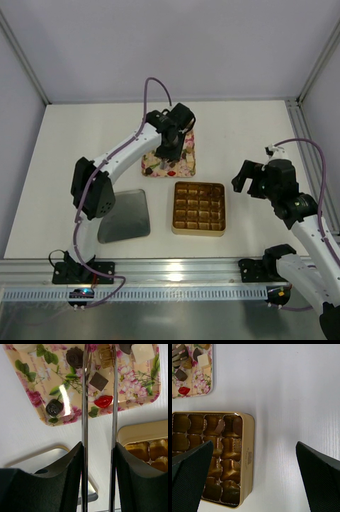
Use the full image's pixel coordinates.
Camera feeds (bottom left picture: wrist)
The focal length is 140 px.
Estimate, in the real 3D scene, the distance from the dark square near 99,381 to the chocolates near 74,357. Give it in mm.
48
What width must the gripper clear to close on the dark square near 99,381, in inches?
0.9
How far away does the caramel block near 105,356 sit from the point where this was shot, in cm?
19.0
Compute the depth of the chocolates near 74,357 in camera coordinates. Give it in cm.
19.4
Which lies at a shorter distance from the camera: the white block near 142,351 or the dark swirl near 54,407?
white block
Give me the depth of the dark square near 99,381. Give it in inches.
8.2
